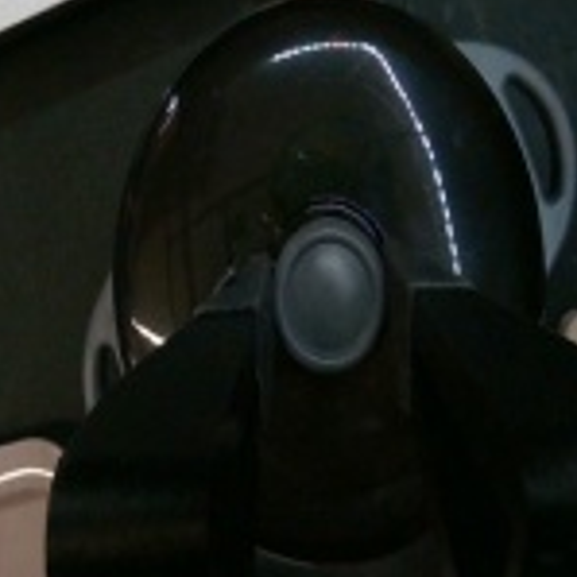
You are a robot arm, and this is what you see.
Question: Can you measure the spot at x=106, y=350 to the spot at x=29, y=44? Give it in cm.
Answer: About 9cm

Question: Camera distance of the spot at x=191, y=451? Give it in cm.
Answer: About 8cm

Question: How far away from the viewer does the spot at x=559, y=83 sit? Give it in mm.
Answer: About 214mm

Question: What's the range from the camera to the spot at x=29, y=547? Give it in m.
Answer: About 0.24m

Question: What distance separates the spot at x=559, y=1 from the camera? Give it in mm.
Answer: About 210mm

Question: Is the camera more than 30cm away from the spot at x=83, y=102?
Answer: No

